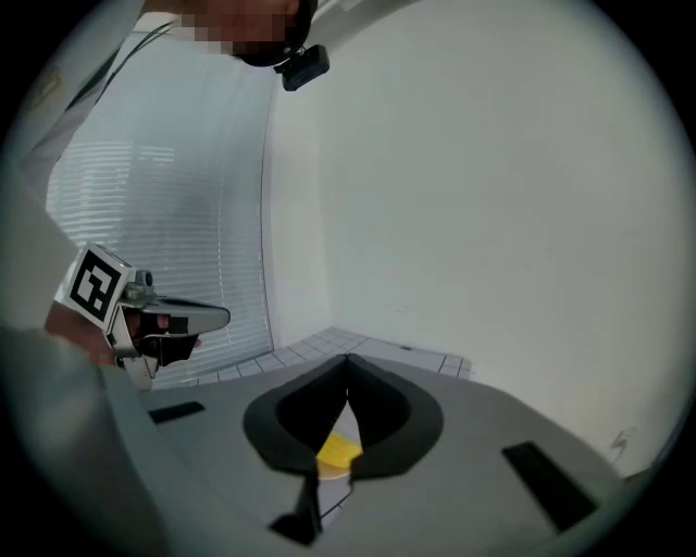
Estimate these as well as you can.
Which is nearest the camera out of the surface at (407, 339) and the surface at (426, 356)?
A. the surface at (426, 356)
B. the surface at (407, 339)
A
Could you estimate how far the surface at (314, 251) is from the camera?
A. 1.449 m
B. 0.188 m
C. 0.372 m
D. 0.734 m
D
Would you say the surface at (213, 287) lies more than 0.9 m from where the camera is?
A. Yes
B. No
B
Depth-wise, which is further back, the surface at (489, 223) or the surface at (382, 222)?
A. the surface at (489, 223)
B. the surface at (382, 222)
B
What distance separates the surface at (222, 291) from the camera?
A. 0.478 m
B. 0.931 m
A
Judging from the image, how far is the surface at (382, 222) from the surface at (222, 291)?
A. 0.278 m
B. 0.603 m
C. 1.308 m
B
